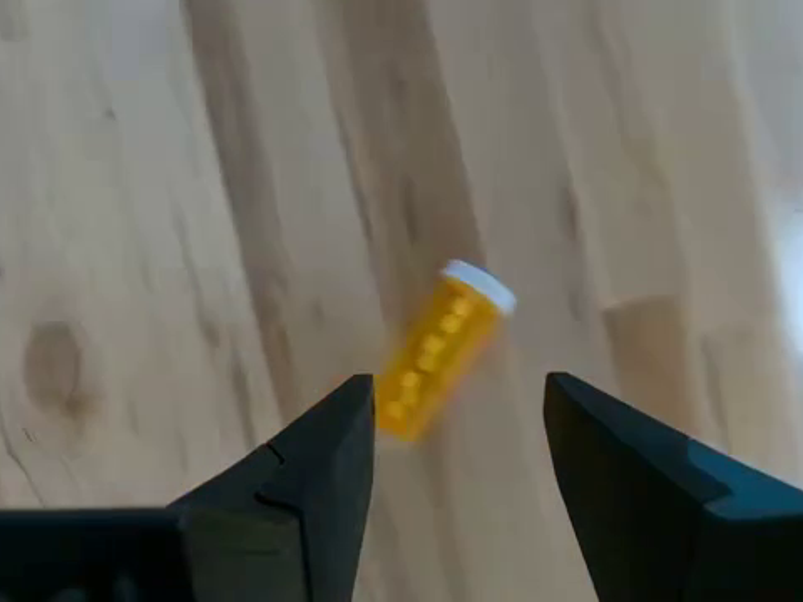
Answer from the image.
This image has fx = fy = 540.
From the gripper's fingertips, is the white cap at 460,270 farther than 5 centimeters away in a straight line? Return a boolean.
True
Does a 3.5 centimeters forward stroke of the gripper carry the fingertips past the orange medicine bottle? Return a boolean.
False
